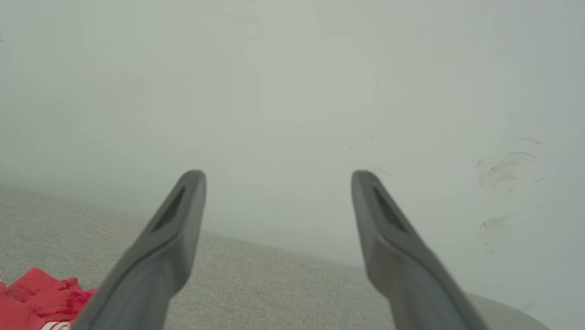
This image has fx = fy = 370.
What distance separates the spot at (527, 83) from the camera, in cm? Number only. 53.7
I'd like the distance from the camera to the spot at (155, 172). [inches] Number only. 24.6
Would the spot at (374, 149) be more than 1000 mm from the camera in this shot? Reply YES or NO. NO
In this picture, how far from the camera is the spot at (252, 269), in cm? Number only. 39.7
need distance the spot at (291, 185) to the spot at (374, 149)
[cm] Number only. 14.6
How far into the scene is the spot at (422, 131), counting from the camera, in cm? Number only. 57.1
